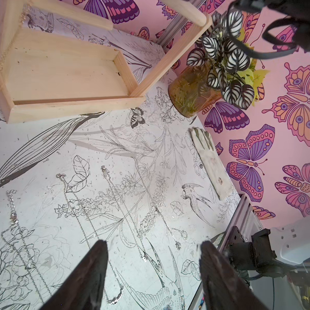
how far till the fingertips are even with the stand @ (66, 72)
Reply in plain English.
Along the tool axis, the stand @ (66, 72) sits beyond the tool tip by 33.8 centimeters.
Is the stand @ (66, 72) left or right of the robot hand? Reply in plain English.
Aligning the TCP with the stand @ (66, 72) requires a shift to the left.
